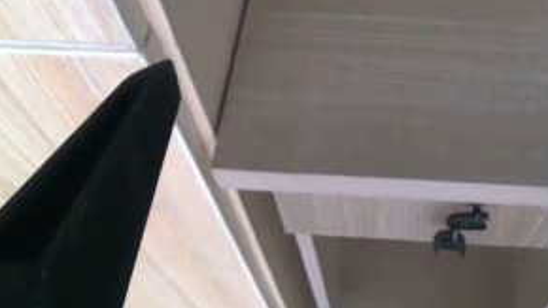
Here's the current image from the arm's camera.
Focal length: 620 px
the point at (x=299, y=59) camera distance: 0.432 metres.
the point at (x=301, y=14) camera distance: 0.451 metres.
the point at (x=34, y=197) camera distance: 0.095 metres.
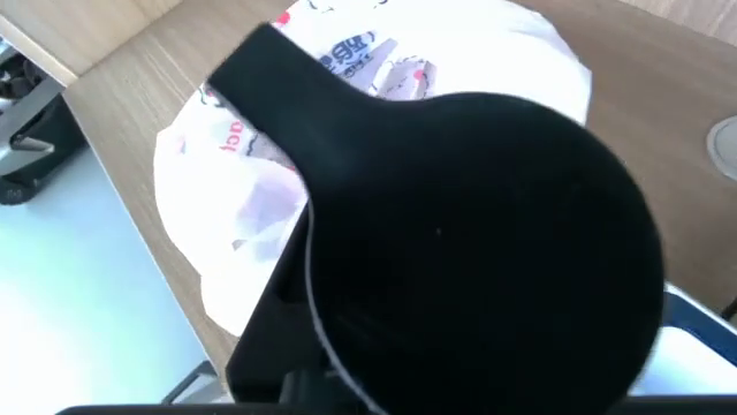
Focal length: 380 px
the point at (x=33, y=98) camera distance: 1.225 metres.
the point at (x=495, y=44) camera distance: 0.229 metres.
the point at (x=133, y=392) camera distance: 0.973 metres.
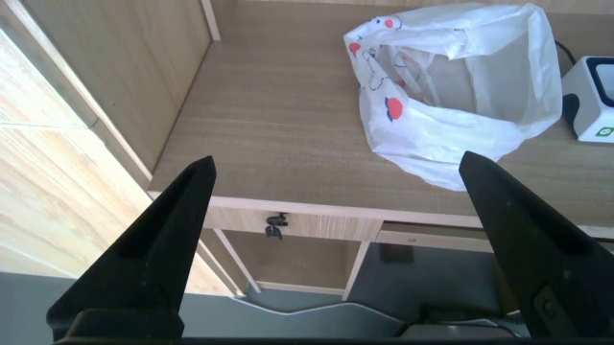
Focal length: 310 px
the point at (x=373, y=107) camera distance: 0.406 metres.
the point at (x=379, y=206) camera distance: 0.395 metres.
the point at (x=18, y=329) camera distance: 1.029 metres.
